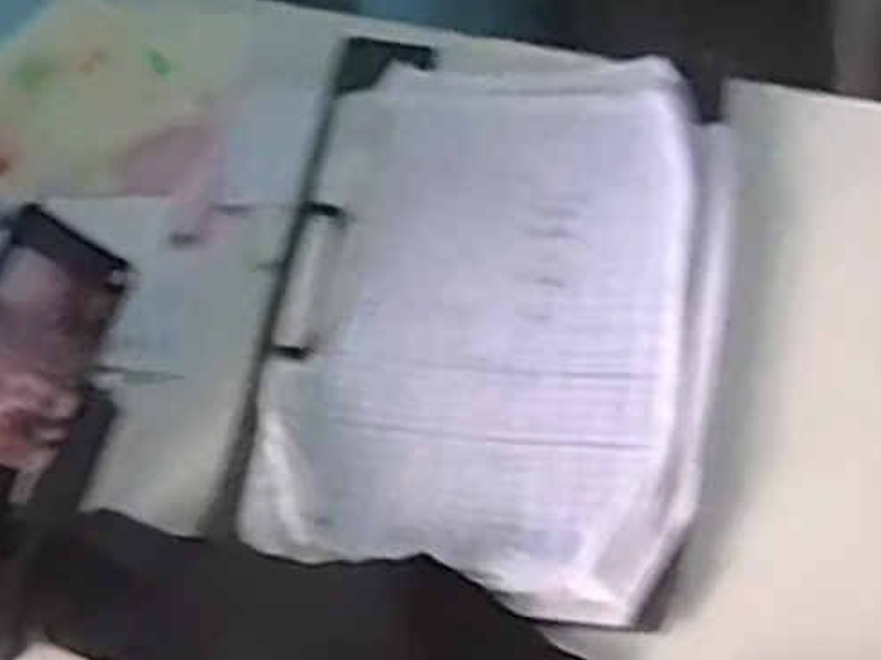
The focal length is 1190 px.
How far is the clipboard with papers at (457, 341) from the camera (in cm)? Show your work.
Opposite edges: (599, 62), (599, 628)
Real size ≈ 30.2 cm
Size in the image = 628 - 62 = 566 px
Depth = focal length * real size / size in the image = 1190 * 30.2 / 566 = 63.5 cm
